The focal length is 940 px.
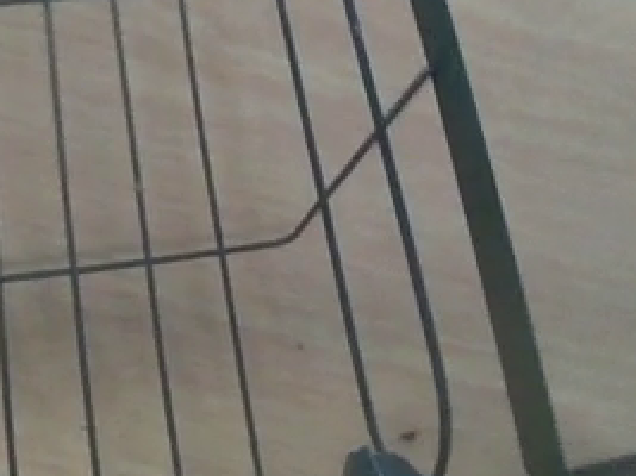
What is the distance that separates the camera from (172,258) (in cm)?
34.8

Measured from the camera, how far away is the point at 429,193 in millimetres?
385

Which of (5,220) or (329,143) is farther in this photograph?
(329,143)

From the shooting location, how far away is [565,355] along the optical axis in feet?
1.227

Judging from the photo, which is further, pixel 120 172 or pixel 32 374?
pixel 120 172

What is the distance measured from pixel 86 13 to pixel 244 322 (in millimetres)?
147

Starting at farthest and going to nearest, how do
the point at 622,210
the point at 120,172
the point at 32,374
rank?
the point at 622,210, the point at 120,172, the point at 32,374

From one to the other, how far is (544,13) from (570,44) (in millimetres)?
18

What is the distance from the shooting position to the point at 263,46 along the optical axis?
1.291ft

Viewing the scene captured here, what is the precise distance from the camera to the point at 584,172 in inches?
15.97

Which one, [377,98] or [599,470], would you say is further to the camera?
[377,98]

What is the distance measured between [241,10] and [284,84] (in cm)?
3.9

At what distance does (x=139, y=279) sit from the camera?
0.345 meters

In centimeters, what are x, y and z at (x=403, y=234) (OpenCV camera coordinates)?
(3.1, -0.2, 36.2)

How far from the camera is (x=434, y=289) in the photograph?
0.371 m

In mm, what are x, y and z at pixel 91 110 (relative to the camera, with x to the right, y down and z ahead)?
(-90, -51, 364)

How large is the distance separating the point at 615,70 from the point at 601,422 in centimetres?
15.6

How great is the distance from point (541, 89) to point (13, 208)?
0.228 metres

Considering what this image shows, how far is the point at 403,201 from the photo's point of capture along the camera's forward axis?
0.381 meters

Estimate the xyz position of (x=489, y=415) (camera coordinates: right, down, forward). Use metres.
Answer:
(0.060, 0.064, 0.358)

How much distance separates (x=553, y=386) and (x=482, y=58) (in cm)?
14.1

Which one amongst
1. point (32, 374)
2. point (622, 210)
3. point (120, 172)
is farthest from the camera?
point (622, 210)

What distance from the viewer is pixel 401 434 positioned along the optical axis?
1.142ft
